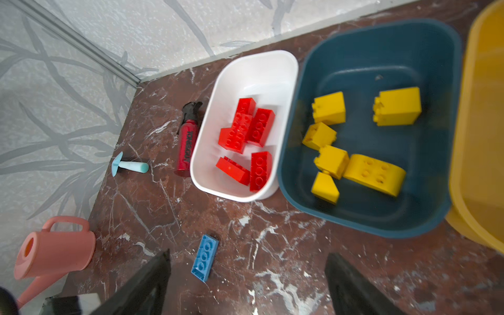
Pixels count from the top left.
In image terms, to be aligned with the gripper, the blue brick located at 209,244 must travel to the right.
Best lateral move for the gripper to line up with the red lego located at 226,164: left.
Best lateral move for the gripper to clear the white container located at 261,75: left.
